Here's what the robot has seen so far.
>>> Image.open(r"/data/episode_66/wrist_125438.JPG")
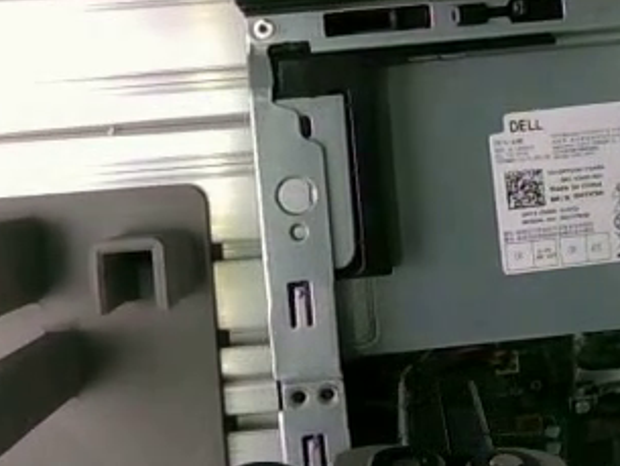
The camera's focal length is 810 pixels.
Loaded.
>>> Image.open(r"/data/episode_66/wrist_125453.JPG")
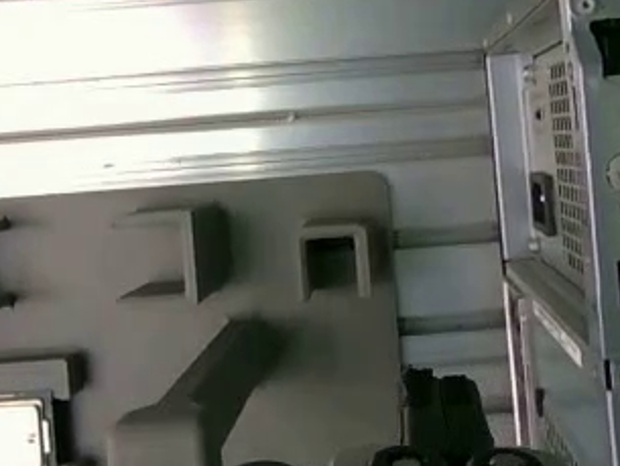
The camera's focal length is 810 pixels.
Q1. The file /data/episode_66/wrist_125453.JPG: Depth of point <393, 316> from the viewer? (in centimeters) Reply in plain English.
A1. Relative to the camera, point <393, 316> sits at a depth of 36.6 cm.

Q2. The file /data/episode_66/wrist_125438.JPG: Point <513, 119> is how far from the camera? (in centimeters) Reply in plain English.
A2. Point <513, 119> lies at roughly 20.7 cm from the camera.

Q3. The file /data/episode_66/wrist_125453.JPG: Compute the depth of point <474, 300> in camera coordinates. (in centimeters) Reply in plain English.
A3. Along the camera's viewing axis, point <474, 300> is 36.6 cm out.

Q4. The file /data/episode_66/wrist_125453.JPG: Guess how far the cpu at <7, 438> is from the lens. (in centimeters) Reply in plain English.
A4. The cpu at <7, 438> lies at roughly 37.5 cm from the camera.

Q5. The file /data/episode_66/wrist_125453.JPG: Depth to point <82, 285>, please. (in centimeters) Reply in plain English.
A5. Point <82, 285> has a depth from the camera of 37.8 cm.

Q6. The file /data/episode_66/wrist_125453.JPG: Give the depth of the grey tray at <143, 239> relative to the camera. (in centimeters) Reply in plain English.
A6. The estimated depth of the grey tray at <143, 239> from the camera is 37.2 cm.

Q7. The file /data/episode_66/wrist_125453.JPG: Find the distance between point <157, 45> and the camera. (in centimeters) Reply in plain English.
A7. The distance from the camera to point <157, 45> is 36.9 cm.

